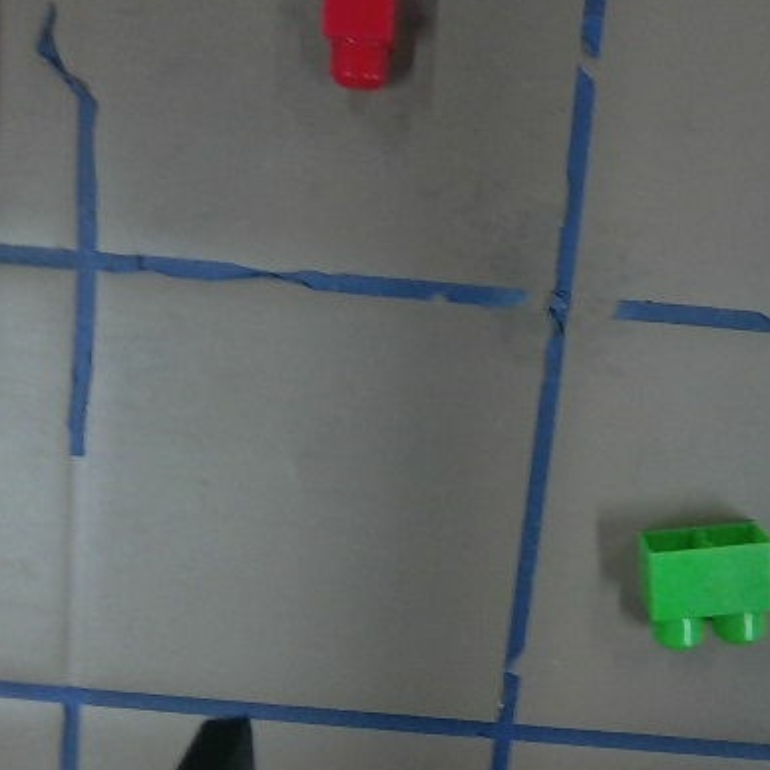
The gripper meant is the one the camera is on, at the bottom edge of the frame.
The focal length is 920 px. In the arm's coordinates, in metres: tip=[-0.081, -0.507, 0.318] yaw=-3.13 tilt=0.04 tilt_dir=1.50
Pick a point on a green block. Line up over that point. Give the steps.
Green block: pixel (711, 572)
Spot straight below the gripper: (489, 429)
Gap right in the image ≈ 0.109 m
Gap up in the image ≈ -0.069 m
Image right, in the arm's axes = (cos(yaw), sin(yaw)) = (cos(-3.13), sin(-3.13)) = (-1.000, -0.012)
Image up, in the arm's axes = (-sin(yaw), cos(yaw)) = (0.012, -1.000)
Move = gap right × image right + gap up × image up = 0.109 × (-1.000, -0.012) + (-0.069) × (0.012, -1.000) = (-0.110, 0.068) m
Goal = tip + move = (-0.081, -0.507) + (-0.110, 0.068) = (-0.191, -0.439) m
Distance to move = √((-0.110)² + 0.068²) = 0.129 m
Lined up already (within 0.02 m)? 0.129 ≥ 0.02, so no
